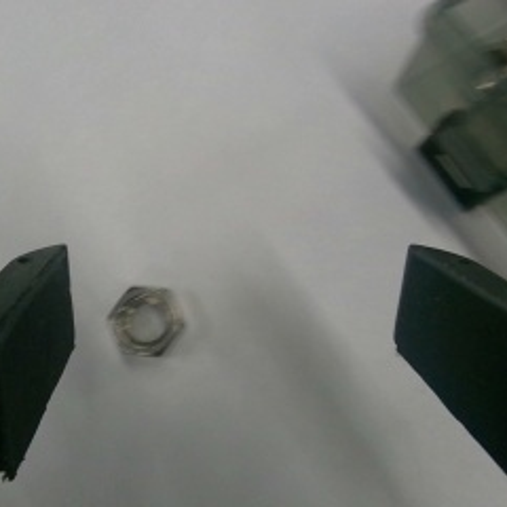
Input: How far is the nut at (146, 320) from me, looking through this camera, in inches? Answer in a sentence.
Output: Measured from the camera, the nut at (146, 320) is 5.9 in away.
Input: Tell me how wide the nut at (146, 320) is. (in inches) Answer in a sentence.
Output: A grasp on the nut at (146, 320) requires a jaw opening of about 0.9 in.
